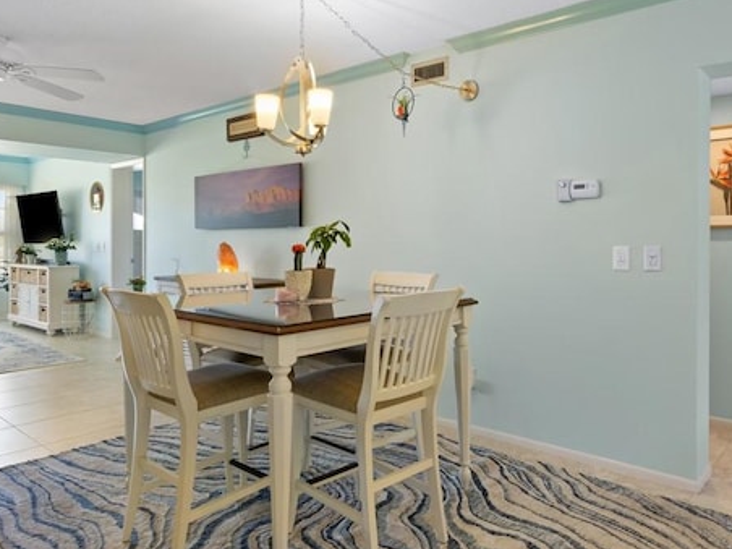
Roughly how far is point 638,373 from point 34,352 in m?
5.64

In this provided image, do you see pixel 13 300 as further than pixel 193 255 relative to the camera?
Yes

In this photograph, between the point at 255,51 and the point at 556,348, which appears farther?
the point at 255,51

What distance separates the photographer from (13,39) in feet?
10.8

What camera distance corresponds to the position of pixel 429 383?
6.83ft

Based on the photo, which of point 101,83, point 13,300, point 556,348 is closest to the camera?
point 556,348

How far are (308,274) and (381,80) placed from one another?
1.74 m

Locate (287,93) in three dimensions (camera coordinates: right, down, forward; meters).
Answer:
(-0.61, -1.41, 4.33)

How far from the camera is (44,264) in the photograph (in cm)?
749

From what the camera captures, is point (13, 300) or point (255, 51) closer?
point (255, 51)

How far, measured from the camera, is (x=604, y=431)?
9.14ft

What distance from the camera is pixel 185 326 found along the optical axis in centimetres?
215

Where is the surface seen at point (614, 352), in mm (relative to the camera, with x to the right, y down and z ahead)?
(1241, 387, 2734)

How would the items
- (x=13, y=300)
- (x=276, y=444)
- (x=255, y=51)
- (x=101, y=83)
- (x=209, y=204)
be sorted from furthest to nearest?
(x=13, y=300) → (x=209, y=204) → (x=101, y=83) → (x=255, y=51) → (x=276, y=444)

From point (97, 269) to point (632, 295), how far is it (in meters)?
6.44

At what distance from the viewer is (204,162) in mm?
5108

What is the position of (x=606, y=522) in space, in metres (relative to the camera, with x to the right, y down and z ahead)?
(0.97, 1.00, 2.22)

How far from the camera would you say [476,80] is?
316 cm

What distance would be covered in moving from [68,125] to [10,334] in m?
3.09

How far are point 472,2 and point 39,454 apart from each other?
3.26 metres

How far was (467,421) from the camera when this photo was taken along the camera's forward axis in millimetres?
2547

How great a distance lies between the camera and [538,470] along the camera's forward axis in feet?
8.96

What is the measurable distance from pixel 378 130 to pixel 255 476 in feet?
7.72
